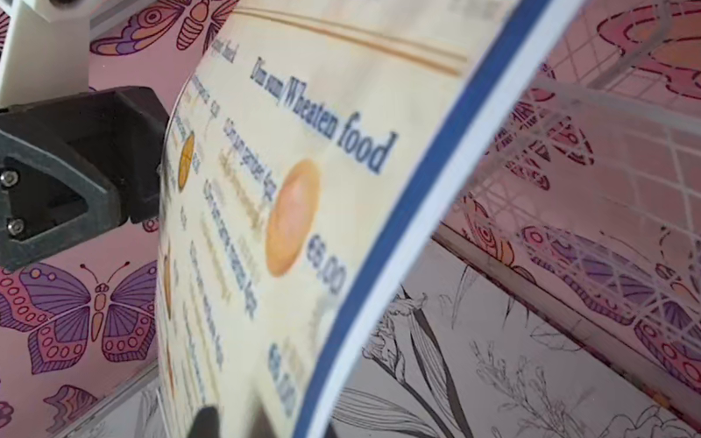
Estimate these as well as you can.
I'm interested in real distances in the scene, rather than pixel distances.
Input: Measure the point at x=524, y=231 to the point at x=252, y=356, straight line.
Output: Best guess: 22.7 inches.
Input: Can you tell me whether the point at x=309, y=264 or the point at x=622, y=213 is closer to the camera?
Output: Looks like the point at x=309, y=264.
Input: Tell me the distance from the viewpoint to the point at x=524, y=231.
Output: 25.2 inches or so.
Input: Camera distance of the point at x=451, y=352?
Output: That's 25.3 inches.
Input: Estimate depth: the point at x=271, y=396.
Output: Estimated at 3.4 inches.
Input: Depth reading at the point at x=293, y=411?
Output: The point at x=293, y=411 sits about 3.2 inches away.
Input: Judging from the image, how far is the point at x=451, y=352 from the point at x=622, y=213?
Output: Just about 8.7 inches.
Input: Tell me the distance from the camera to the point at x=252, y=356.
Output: Close to 3.8 inches.
